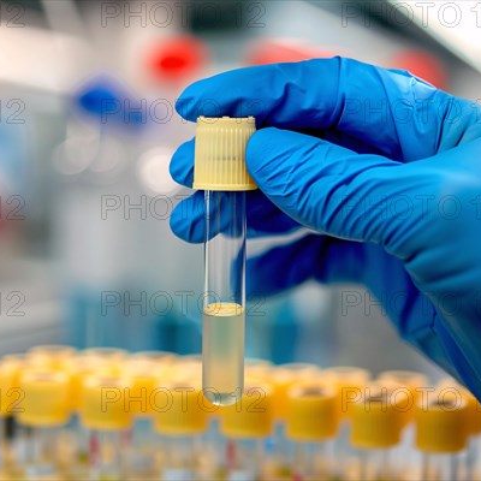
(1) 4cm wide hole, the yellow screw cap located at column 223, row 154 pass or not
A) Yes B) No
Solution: A
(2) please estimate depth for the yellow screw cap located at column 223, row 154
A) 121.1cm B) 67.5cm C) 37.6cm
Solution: C
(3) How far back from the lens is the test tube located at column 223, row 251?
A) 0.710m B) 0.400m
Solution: B
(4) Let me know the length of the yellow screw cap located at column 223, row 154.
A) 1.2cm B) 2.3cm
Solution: B
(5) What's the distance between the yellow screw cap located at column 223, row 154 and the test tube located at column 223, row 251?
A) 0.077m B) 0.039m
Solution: B
